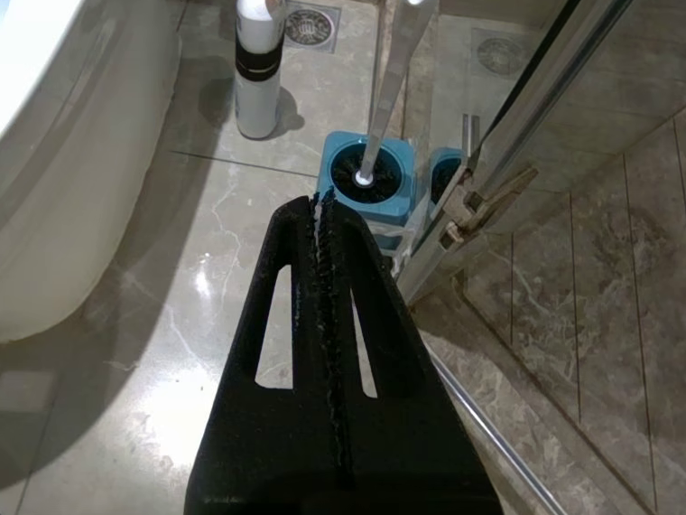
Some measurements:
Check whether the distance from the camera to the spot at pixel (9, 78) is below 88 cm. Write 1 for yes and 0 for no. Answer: 1
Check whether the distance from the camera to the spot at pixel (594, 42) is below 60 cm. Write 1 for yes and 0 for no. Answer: 1
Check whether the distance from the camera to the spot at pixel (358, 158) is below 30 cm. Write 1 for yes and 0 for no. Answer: 0
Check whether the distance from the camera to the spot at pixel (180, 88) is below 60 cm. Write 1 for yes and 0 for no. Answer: 0
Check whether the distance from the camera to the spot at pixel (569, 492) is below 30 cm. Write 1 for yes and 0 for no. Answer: 0
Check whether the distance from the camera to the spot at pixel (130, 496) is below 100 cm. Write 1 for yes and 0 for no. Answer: 1
